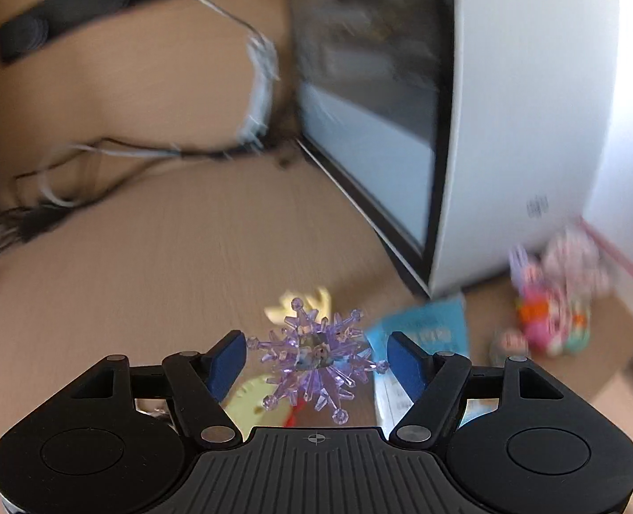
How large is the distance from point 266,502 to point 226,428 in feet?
0.075

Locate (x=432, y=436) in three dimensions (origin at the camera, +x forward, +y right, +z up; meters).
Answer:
(0.058, 0.024, -0.037)

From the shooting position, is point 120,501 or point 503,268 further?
point 503,268

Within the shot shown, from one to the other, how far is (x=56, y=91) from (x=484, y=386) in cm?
54.4

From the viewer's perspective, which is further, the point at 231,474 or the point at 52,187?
the point at 52,187

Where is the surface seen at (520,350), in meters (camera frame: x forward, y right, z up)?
(0.184, 0.136, -0.062)

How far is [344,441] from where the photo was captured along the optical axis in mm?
57

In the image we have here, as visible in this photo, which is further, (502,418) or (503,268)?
(503,268)

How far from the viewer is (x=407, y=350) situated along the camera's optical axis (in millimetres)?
114

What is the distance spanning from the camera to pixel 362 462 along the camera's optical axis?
0.051 meters

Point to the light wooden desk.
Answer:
(136, 283)

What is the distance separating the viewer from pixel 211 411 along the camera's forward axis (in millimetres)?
67

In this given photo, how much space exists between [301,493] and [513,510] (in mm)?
36

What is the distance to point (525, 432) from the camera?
0.052 meters

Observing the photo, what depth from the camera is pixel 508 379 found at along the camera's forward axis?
7.5 centimetres

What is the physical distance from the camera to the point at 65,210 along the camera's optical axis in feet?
1.307

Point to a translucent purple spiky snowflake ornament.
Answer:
[315,357]

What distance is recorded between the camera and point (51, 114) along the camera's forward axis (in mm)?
323

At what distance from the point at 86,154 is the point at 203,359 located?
1.495 feet
